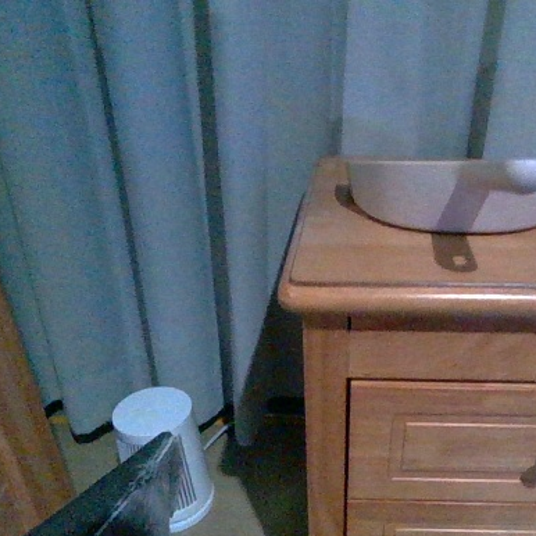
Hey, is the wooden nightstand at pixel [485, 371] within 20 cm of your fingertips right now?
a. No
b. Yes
a

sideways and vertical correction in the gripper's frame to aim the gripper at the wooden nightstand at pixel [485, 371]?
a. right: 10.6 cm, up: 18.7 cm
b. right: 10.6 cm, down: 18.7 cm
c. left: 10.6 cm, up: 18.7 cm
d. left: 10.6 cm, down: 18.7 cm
b

